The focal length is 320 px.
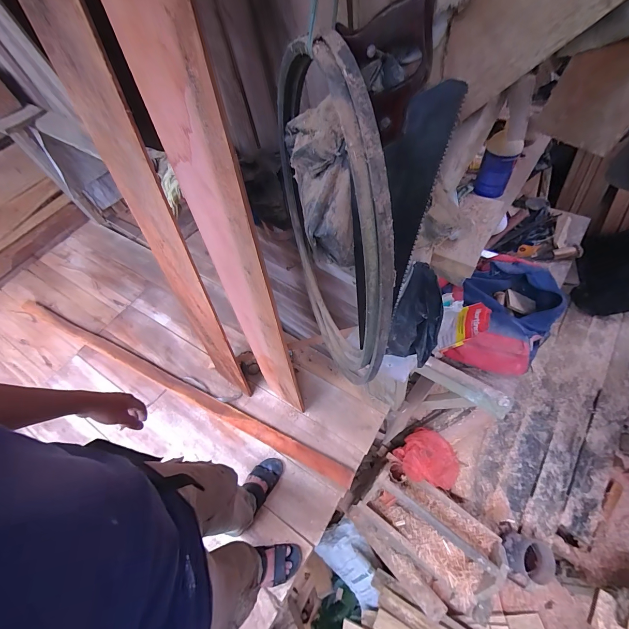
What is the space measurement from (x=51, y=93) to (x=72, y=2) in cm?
106.8

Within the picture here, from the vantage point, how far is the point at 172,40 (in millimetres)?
410

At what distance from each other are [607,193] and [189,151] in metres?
2.35

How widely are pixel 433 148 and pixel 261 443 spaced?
1.24 meters

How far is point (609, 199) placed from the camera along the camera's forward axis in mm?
1903

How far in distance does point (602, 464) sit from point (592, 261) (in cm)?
107.5

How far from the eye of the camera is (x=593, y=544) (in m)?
1.35

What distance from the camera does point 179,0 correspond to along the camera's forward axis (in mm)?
364

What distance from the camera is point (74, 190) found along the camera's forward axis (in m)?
2.03

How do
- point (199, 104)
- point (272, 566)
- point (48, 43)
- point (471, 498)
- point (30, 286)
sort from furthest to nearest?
point (30, 286)
point (471, 498)
point (272, 566)
point (48, 43)
point (199, 104)

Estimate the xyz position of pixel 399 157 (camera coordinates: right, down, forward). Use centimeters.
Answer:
(9.4, -17.3, 35.8)

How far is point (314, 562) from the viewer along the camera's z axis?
194.2 centimetres

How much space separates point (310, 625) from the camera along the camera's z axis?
190.4 cm

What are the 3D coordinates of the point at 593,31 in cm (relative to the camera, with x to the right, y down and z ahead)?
(24.2, -24.5, 28.1)

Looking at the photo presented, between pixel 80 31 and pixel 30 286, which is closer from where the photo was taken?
pixel 80 31

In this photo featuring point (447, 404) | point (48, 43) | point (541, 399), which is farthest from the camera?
point (541, 399)

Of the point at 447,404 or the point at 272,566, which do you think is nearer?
the point at 272,566

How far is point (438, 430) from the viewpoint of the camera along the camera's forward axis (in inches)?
57.33

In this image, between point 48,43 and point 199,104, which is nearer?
point 199,104

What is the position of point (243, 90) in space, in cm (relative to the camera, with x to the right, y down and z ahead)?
(-14.7, -46.6, 67.5)

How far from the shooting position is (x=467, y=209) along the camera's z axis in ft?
2.40

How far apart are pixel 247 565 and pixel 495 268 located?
111.5cm

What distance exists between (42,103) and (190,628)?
189.8 centimetres
